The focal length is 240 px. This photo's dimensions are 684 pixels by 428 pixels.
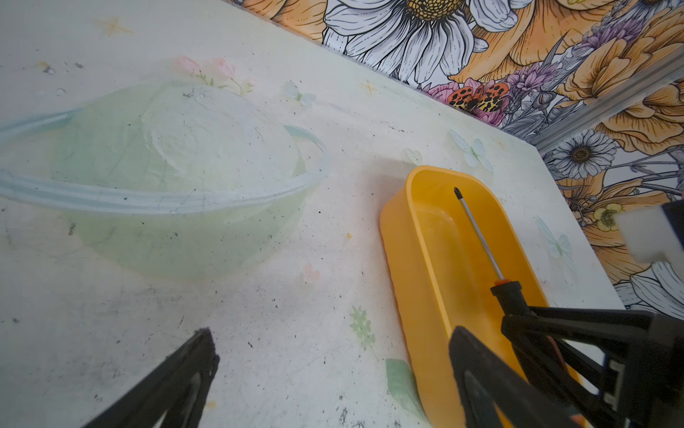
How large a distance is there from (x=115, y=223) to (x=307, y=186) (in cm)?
15.6

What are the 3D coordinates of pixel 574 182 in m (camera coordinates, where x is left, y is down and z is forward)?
(-0.672, -0.068, 0.674)

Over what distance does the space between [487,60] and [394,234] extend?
0.450 meters

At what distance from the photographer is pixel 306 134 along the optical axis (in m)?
0.287

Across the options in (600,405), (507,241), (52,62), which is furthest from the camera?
(507,241)

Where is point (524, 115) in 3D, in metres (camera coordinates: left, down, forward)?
(-0.476, -0.220, 0.604)

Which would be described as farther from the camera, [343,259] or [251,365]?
[343,259]

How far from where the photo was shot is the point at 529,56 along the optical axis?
481 millimetres

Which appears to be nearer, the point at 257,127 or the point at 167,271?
the point at 167,271

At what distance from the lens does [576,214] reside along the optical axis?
662 mm

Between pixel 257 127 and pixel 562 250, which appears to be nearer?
pixel 257 127

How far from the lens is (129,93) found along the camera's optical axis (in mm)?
213

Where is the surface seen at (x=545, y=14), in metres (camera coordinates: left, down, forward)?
(-0.367, -0.317, 0.417)

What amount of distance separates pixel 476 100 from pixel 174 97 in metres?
0.596

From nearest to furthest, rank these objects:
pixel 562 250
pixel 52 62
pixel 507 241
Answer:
pixel 52 62 → pixel 507 241 → pixel 562 250

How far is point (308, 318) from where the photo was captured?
0.655 feet

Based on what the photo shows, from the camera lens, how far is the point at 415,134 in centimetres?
39.7

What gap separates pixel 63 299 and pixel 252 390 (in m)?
0.125

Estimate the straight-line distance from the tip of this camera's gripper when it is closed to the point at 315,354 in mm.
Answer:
113

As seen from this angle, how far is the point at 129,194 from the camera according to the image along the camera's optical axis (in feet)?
0.591

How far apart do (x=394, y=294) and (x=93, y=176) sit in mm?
269

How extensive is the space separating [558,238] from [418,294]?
45.0cm

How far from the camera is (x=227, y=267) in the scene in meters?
0.189

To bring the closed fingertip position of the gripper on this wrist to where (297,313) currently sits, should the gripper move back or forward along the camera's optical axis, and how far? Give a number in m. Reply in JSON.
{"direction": "forward", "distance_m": 0.102}

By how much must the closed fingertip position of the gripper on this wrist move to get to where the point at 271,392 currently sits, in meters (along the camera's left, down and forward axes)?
(0.045, 0.070, 0.072)

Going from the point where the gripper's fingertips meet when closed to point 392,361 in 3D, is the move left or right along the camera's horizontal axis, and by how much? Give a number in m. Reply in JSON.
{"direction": "right", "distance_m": 0.050}

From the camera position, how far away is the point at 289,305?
0.197m
